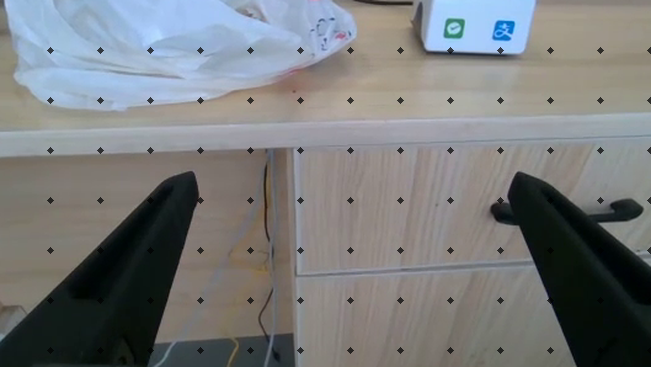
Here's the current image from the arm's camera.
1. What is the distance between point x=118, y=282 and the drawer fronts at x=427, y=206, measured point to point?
29.8 centimetres
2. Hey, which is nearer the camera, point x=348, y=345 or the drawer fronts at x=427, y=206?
the drawer fronts at x=427, y=206
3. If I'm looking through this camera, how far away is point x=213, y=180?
84.7 centimetres
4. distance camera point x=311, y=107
30.7 centimetres
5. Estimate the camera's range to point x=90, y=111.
30.1 centimetres
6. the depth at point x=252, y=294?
106.6 centimetres
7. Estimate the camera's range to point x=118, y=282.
8.2 centimetres
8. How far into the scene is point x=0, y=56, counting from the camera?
39.6 centimetres
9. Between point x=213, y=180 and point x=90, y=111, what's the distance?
55.1 centimetres
